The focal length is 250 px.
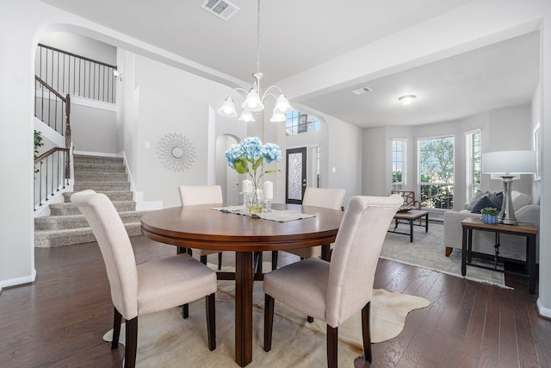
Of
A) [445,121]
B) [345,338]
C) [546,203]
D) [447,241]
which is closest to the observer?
[345,338]

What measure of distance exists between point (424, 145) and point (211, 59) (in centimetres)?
586

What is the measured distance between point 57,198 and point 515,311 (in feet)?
19.1

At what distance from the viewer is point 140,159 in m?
4.71

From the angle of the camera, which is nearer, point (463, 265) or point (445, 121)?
point (463, 265)

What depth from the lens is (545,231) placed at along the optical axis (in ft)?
6.06

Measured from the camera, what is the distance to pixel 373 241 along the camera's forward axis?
1154mm

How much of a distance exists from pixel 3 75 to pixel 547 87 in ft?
13.9

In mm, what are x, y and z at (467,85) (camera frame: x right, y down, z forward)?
(2993, -1527, 3904)

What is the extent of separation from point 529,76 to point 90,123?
8.34 metres

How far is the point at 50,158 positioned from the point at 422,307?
6.17 meters

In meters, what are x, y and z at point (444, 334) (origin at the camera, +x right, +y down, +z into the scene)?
(1.07, 0.95, 1.59)

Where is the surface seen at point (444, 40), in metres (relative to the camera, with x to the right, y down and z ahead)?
(1.51, -1.28, 2.25)

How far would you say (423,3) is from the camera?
83.0 inches

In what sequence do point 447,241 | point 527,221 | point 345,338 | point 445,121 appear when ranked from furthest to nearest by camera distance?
point 445,121 > point 447,241 > point 527,221 > point 345,338

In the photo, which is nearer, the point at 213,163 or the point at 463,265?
the point at 463,265

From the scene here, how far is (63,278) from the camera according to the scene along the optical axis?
7.77 feet

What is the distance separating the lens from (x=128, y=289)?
112cm

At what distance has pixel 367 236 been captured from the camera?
1.10 meters

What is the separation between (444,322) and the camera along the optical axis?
1.73m

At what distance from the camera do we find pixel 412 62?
2.48 metres

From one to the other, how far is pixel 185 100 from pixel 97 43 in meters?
3.81

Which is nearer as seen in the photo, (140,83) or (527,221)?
(527,221)
